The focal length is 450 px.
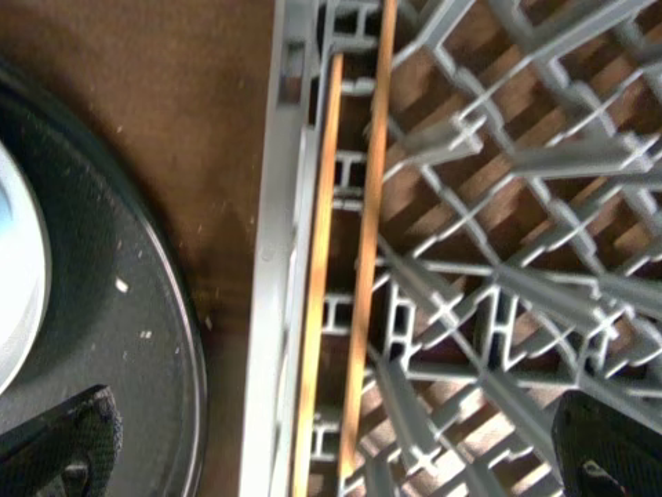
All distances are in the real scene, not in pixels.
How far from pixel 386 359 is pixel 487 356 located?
0.166ft

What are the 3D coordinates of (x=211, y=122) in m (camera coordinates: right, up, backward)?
(-0.059, 0.063, -0.221)

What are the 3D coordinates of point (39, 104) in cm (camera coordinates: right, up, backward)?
(-12.9, 6.4, -19.6)

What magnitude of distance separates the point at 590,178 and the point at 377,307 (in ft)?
0.421

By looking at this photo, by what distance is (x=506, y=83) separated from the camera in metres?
0.221

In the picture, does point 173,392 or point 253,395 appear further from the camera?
point 173,392

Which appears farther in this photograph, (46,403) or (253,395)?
(46,403)

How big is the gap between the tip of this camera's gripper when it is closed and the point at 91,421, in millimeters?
46

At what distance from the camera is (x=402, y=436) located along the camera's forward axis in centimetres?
15.9

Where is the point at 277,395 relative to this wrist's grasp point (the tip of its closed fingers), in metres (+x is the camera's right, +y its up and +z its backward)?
(-0.016, -0.011, -0.043)

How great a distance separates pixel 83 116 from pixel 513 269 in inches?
8.59

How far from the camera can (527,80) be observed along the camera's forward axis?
8.71 inches

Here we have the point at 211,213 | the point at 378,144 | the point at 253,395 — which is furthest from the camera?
the point at 211,213

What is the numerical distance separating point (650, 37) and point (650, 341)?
0.150m

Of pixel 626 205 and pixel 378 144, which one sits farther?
pixel 626 205

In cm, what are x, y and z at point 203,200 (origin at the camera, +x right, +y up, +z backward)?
(-6.4, 2.4, -22.5)

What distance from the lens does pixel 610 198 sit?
0.754 feet

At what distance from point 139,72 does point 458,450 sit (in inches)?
9.77

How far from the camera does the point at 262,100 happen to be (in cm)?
22.1

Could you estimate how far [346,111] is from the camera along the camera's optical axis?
216mm

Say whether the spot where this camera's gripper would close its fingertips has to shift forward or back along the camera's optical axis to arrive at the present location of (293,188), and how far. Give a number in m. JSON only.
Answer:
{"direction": "forward", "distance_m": 0.032}

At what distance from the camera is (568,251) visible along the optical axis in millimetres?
225

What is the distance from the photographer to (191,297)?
8.54 inches

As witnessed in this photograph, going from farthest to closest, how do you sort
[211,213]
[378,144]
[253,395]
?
[211,213] > [378,144] > [253,395]

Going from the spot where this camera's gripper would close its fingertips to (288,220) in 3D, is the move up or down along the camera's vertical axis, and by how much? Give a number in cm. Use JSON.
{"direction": "up", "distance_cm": 4.3}

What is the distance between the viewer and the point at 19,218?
215 millimetres

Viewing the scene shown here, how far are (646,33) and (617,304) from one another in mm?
134
